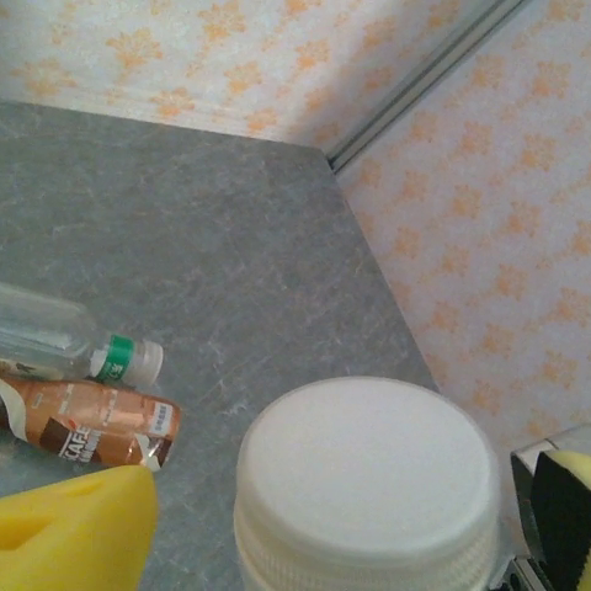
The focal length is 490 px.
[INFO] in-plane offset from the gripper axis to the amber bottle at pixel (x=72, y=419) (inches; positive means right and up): (-8, -6)
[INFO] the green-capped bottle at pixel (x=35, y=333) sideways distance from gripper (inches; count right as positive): -9
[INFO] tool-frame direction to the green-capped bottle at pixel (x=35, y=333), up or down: down
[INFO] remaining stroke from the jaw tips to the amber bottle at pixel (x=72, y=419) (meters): 0.20
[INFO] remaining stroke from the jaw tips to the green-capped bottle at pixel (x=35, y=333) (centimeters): 23
